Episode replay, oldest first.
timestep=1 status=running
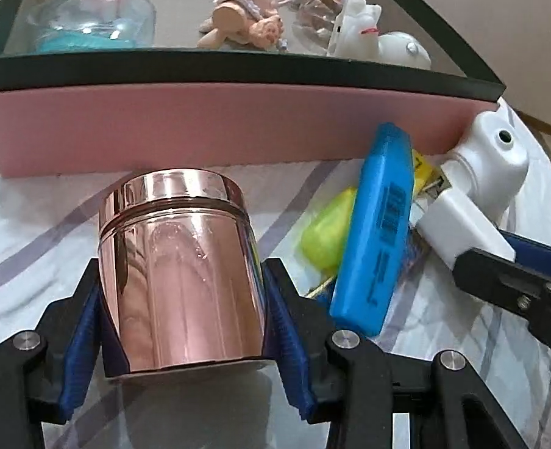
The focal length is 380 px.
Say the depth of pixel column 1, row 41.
0.103 m
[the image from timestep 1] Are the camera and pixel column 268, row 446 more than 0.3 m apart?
no
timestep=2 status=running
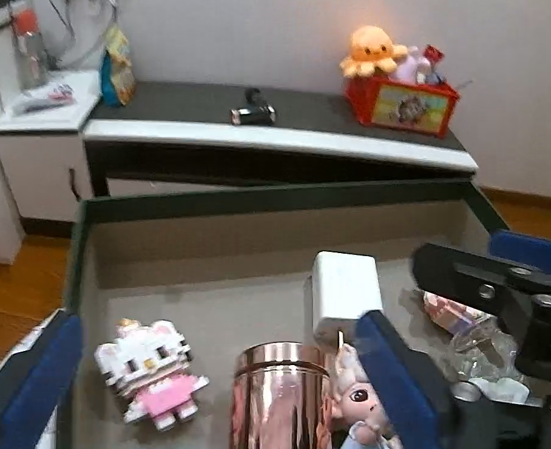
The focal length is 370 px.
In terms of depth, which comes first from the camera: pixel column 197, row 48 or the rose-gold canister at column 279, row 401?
the rose-gold canister at column 279, row 401
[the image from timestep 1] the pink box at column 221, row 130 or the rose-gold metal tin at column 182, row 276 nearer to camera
the rose-gold metal tin
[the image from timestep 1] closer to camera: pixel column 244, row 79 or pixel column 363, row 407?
pixel column 363, row 407
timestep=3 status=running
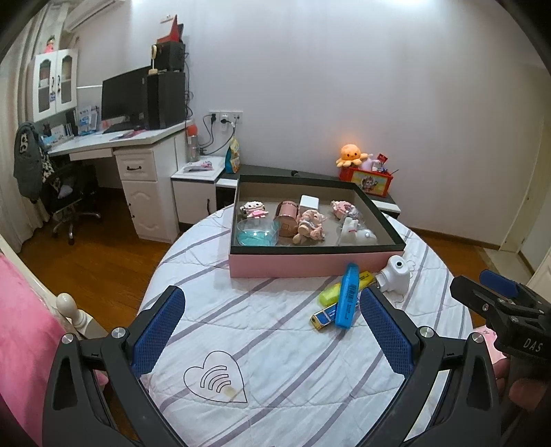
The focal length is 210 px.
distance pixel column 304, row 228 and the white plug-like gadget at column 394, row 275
0.161 m
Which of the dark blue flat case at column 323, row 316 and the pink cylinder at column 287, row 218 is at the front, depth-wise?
the dark blue flat case
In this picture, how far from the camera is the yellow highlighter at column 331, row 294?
0.270 m
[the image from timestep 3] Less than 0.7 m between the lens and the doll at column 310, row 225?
yes
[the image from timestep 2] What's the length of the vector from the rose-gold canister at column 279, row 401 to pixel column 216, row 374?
0.059 m
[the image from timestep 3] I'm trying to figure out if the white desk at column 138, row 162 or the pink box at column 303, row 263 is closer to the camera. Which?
the pink box
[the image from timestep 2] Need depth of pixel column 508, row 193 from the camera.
1.667 m
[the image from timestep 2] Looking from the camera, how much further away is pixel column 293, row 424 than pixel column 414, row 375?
0.054 m
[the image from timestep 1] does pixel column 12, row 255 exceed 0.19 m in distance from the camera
no
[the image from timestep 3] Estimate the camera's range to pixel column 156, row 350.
0.069 m
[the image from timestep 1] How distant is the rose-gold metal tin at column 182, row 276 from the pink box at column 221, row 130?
0.079 m
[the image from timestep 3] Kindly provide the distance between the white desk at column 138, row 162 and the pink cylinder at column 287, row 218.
1.051 m
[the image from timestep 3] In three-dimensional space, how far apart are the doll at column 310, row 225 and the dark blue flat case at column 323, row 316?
0.157 m
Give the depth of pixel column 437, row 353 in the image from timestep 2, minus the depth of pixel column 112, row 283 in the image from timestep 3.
-0.778 m
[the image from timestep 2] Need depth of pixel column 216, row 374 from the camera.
0.188 m
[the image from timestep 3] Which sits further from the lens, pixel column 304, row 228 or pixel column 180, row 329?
pixel column 304, row 228
